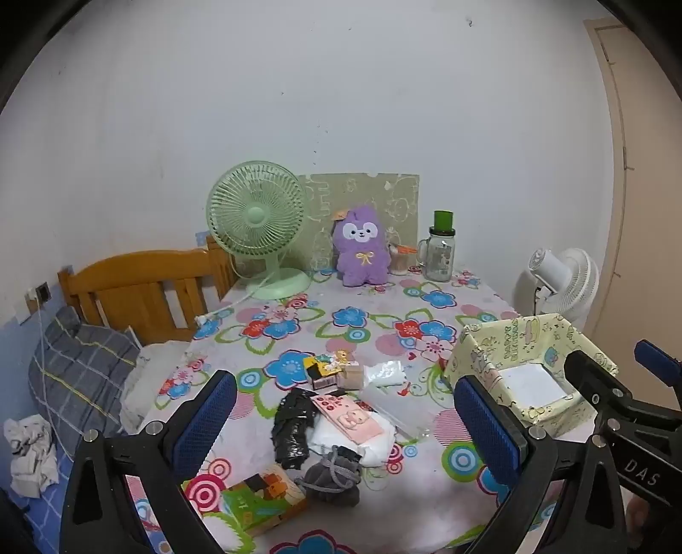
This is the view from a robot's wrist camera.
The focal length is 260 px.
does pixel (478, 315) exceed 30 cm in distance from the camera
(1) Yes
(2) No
1
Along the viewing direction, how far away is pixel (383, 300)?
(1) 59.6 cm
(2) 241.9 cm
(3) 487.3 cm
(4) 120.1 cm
1
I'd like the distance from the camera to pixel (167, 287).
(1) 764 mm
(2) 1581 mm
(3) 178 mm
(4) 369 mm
1
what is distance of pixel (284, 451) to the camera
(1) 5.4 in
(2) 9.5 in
2
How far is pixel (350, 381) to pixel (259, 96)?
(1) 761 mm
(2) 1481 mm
1
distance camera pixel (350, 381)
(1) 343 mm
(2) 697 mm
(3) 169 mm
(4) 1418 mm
1
